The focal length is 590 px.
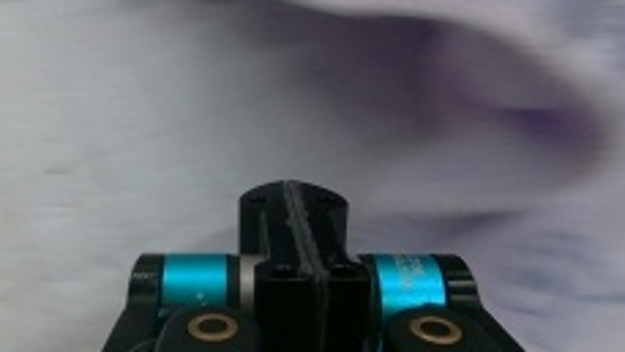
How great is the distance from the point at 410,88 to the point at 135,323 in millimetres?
102

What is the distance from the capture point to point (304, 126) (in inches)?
5.60

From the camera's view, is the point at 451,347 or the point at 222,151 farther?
the point at 222,151

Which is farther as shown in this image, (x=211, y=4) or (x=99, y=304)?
(x=211, y=4)

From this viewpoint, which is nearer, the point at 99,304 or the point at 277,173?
the point at 99,304

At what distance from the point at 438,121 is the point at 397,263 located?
7.4cm

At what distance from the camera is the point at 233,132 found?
13.8 cm

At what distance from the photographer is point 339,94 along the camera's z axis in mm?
151

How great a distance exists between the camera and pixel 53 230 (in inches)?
4.51

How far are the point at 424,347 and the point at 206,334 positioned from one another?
1.00 inches

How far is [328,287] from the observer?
77 millimetres

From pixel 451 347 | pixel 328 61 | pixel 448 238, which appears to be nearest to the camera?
pixel 451 347

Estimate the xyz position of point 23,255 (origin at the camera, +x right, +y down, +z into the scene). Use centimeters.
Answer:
(-5.7, 1.6, 11.0)

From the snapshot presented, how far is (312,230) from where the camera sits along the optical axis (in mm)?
88

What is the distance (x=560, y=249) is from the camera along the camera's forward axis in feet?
0.443

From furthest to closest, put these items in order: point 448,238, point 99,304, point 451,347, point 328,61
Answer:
point 328,61 → point 448,238 → point 99,304 → point 451,347

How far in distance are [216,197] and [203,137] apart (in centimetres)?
1.7

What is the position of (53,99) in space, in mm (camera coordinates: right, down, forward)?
(-61, -18, 134)

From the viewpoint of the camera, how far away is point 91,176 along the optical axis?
0.124 meters

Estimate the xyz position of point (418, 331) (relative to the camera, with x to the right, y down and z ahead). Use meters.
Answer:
(0.013, 0.019, 0.073)

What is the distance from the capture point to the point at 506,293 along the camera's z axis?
0.126 m

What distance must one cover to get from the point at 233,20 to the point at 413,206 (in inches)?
2.74
